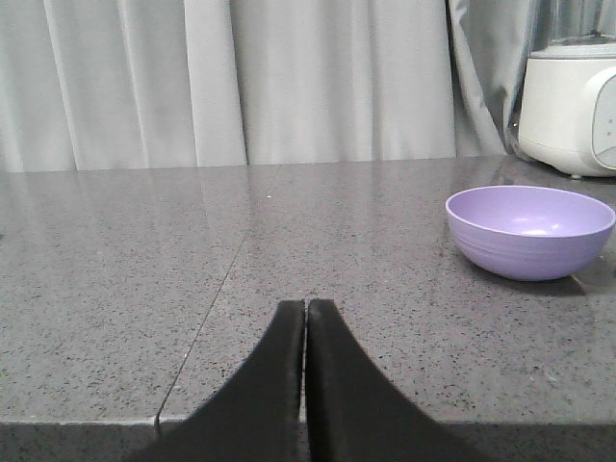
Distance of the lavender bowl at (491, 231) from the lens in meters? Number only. 0.380
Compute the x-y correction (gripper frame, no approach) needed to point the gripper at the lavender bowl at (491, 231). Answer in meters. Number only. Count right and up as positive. +0.146, -0.077
